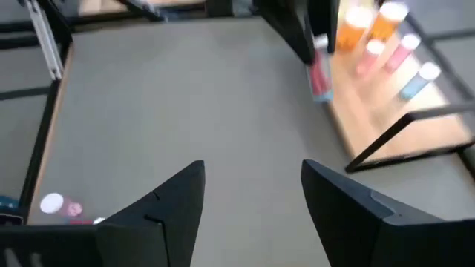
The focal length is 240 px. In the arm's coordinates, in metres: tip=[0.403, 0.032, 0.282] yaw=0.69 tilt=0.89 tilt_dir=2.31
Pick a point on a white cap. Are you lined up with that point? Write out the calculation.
White cap: at (53, 200)
Going straight down, the gripper lands at: (255, 243)
Offset right in the picture ≈ -0.279 m
Offset up in the picture ≈ 0.047 m
Picture right, in the arm's axes = (cos(yaw), sin(yaw)) = (cos(0.69), sin(0.69)) = (0.771, 0.637)
Picture up, in the arm's axes = (-sin(yaw), cos(yaw)) = (-0.637, 0.771)
Move = offset right × picture right + offset up × picture up = -0.279 × (0.771, 0.637) + 0.047 × (-0.637, 0.771) = (-0.245, -0.141) m
Goal = tip + move = (0.403, 0.032) + (-0.245, -0.141) = (0.158, -0.109) m
Length of the move = √((-0.245)² + (-0.141)²) = 0.283 m
Lined up (within 0.02 m)? 0.283 ≥ 0.02, so no
